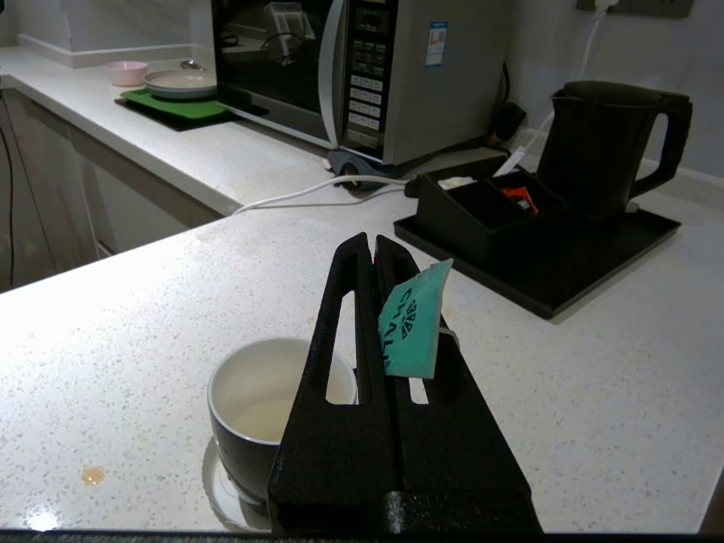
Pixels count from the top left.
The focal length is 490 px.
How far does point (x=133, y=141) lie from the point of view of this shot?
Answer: approx. 36.4 inches
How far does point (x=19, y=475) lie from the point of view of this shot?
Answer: approx. 13.2 inches
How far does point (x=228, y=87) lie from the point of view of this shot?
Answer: approx. 39.9 inches
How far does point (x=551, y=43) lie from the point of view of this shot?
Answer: approx. 35.8 inches
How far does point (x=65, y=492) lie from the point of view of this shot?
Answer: approx. 13.0 inches
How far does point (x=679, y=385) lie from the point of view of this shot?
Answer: approx. 18.5 inches
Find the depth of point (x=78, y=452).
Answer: approx. 14.0 inches
